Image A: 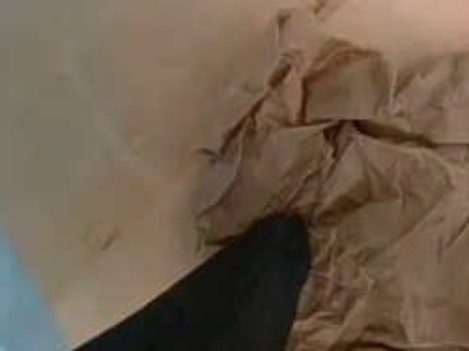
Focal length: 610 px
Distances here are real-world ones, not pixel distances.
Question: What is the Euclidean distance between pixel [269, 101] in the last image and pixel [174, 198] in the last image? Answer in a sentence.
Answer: Pixel [269, 101] in the last image and pixel [174, 198] in the last image sit about 2.3 centimetres from each other.

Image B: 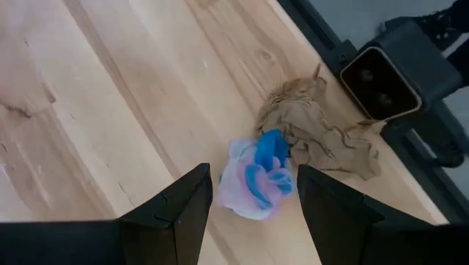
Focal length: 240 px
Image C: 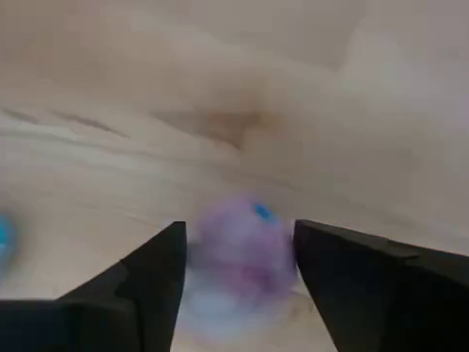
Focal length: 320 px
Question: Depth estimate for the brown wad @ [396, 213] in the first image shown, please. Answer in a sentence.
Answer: The brown wad @ [396, 213] in the first image shown appears at a camera distance of 8.9 centimetres.

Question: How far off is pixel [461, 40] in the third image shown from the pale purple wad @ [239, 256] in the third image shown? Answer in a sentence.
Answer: The straight-line distance between the pale purple wad @ [239, 256] in the third image shown and pixel [461, 40] in the third image shown is 10.9 centimetres.

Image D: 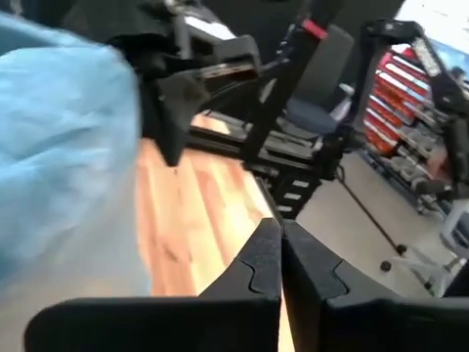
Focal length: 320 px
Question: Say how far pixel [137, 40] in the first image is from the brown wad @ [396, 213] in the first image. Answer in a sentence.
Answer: Measured in 3D, the distance from pixel [137, 40] in the first image to the brown wad @ [396, 213] in the first image is 4.7 centimetres.

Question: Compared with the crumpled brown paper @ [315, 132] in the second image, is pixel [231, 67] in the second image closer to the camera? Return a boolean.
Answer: False

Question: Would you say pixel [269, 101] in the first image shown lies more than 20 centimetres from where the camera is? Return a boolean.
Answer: False

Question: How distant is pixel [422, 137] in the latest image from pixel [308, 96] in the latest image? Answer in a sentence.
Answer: The distance of pixel [308, 96] in the latest image from pixel [422, 137] in the latest image is about 173.5 centimetres.

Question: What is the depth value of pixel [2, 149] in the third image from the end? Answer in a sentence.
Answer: The scene depth at pixel [2, 149] in the third image from the end is 18.1 centimetres.

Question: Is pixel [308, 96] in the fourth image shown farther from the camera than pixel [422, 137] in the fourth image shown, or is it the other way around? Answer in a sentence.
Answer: Comparing how far pixel [308, 96] in the fourth image shown and pixel [422, 137] in the fourth image shown are from the camera, the farther is pixel [422, 137] in the fourth image shown.

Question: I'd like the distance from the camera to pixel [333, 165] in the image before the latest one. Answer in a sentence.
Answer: The distance from the camera to pixel [333, 165] in the image before the latest one comes out to 12.2 centimetres.

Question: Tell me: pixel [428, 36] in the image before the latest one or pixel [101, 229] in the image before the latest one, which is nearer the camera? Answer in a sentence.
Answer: Comparing how far pixel [428, 36] in the image before the latest one and pixel [101, 229] in the image before the latest one are from the camera, the nearer is pixel [428, 36] in the image before the latest one.

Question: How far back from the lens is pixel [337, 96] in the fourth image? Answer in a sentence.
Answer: The distance between the lens and pixel [337, 96] in the fourth image is 254.9 centimetres.

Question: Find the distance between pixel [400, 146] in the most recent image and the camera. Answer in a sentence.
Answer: The camera sees pixel [400, 146] in the most recent image at a depth of 346.6 centimetres.

